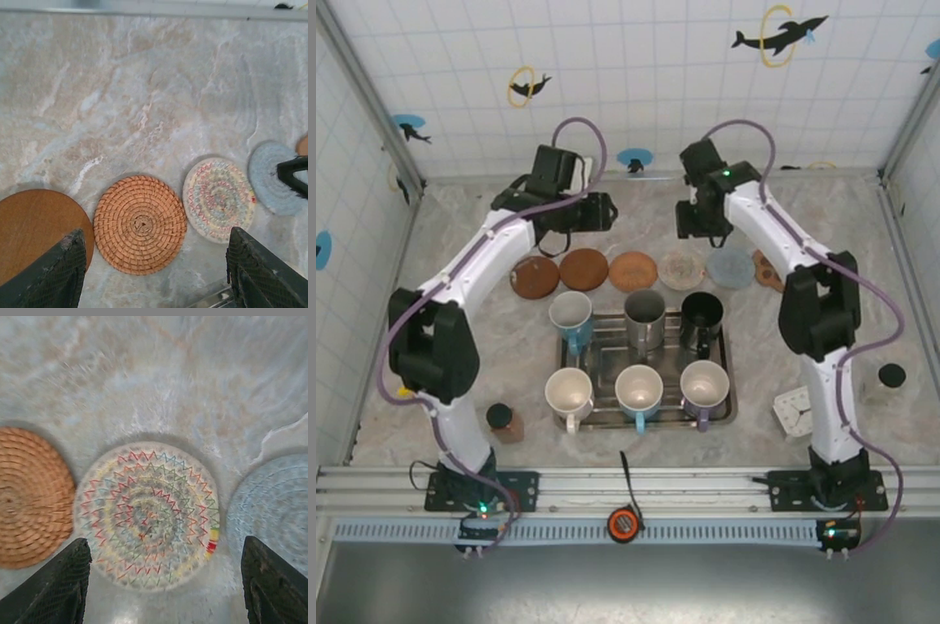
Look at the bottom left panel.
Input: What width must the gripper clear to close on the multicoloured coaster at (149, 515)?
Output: 10.0 centimeters
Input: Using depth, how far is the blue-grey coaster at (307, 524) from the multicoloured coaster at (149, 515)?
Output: 10.7 centimeters
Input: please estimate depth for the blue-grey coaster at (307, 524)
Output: 19.2 centimeters
